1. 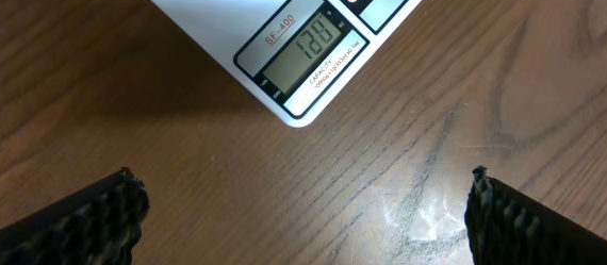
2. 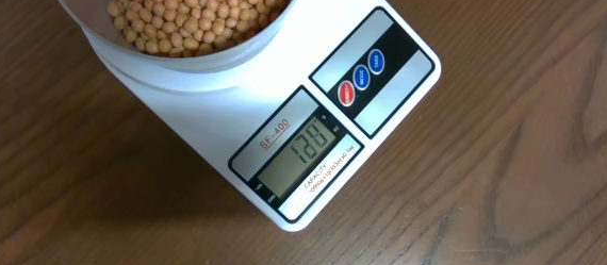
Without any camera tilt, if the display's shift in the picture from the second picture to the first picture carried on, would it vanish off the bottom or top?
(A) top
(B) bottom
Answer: A
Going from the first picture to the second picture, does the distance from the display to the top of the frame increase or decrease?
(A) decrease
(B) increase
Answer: B
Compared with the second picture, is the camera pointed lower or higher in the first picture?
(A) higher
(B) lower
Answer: B
